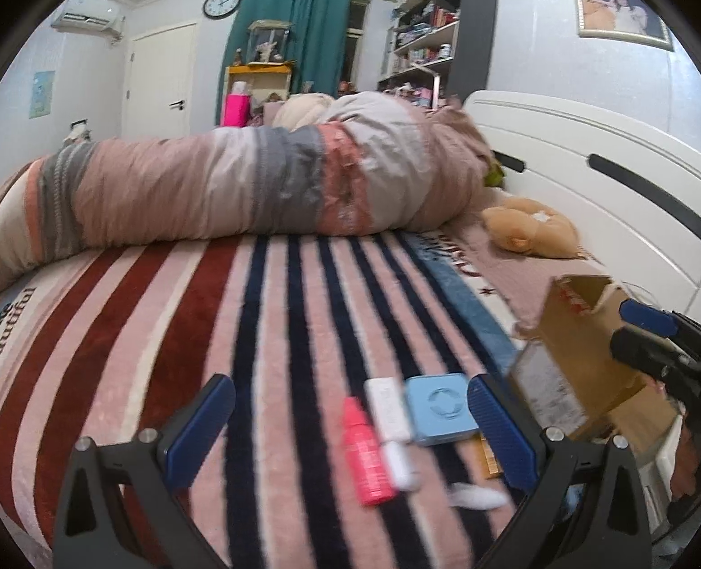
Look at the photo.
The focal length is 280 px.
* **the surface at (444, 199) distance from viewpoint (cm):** 64.3
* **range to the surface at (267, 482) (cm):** 19.3
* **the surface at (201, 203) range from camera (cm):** 47.2
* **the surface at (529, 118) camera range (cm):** 81.2
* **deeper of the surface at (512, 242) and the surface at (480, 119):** surface at (480, 119)
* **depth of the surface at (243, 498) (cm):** 17.4
